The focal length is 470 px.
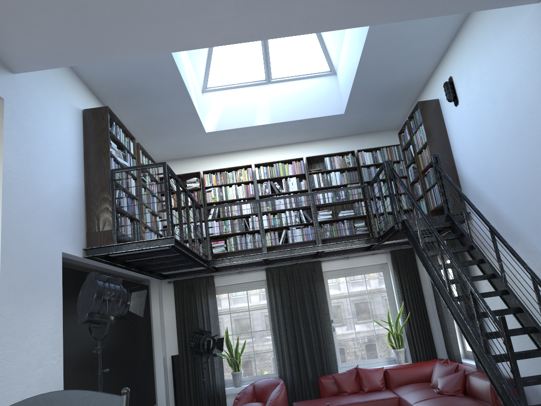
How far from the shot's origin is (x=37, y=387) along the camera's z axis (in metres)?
3.65

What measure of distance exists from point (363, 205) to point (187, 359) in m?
3.78

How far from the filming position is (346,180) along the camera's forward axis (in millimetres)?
7966

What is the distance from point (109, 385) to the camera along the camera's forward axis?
17.6ft

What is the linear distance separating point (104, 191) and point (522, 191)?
433 centimetres

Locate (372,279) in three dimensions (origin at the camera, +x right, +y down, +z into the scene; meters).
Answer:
(1.72, 1.61, 7.92)

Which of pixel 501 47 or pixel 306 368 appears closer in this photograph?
pixel 501 47

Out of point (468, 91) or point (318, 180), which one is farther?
point (318, 180)

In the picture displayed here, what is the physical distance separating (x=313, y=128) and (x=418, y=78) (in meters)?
1.96

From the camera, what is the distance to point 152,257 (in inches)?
216

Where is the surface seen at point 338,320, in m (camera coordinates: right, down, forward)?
(1.12, 2.25, 7.74)

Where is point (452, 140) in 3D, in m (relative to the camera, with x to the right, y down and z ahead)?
(2.40, -0.58, 6.18)

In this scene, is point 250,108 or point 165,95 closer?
point 165,95

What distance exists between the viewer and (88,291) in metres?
3.50

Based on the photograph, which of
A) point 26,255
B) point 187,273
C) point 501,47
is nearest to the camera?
point 26,255

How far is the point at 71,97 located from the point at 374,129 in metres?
5.17

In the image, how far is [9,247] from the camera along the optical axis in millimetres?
3531

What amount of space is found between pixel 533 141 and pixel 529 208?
0.68m

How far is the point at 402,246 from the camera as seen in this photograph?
25.8 ft

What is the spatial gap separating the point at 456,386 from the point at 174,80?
16.8 feet

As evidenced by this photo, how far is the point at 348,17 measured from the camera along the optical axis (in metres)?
3.82

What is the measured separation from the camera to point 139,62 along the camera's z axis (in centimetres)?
530

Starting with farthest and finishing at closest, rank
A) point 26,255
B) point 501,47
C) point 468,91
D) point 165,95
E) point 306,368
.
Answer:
point 306,368
point 165,95
point 468,91
point 501,47
point 26,255
